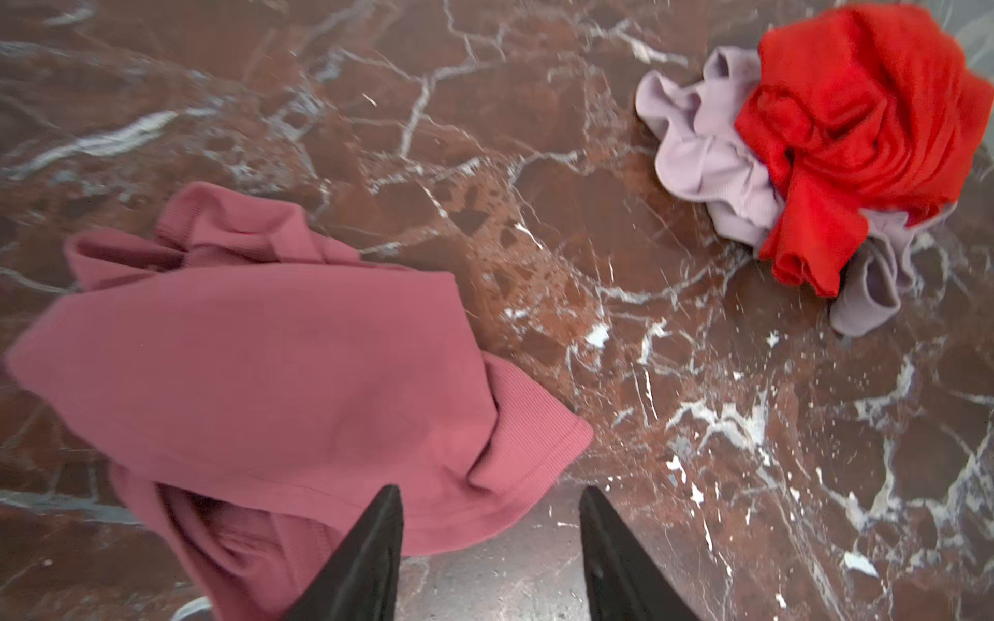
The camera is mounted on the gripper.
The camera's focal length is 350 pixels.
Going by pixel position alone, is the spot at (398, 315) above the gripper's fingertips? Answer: Yes.
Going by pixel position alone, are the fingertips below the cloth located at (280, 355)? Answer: Yes.
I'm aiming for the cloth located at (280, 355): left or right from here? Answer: Pretty sure it's left.
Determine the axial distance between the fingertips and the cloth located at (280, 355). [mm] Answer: Approx. 88 millimetres.
